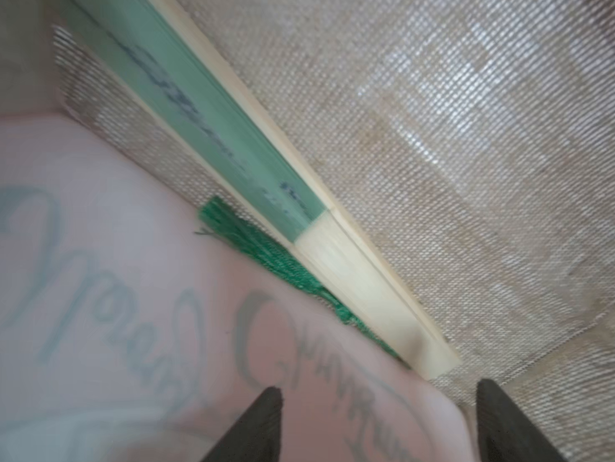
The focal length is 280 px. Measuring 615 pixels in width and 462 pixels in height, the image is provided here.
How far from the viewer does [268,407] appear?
0.282 ft

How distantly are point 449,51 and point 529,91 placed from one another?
1.25 inches

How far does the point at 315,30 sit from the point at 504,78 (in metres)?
0.067

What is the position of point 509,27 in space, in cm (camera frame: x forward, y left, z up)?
(8.2, -6.5, 6.1)

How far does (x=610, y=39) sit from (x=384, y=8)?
72 mm

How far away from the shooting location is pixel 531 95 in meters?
0.089

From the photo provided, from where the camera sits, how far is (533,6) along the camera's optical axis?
3.10 inches

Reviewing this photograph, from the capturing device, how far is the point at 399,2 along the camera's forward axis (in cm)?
8.7

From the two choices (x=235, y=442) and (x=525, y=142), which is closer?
(x=235, y=442)

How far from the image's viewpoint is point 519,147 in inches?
3.83

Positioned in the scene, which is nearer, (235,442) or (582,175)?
(235,442)

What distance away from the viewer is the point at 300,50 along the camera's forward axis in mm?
101

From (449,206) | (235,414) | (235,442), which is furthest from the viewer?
(235,414)

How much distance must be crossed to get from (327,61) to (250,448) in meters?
0.113

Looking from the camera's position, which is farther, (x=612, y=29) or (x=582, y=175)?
(x=582, y=175)

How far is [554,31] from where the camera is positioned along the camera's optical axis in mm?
80

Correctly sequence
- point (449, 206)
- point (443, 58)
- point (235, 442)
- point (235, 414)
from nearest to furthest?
point (235, 442) → point (443, 58) → point (449, 206) → point (235, 414)

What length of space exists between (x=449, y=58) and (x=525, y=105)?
0.106ft

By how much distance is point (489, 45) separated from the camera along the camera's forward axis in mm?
86

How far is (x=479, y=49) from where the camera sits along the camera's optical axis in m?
0.087

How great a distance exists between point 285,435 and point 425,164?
0.500 ft

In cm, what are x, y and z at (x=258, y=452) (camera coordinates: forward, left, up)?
(7.9, 1.2, -5.6)

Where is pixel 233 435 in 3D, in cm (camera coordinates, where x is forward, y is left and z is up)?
(7.2, 1.7, -4.7)
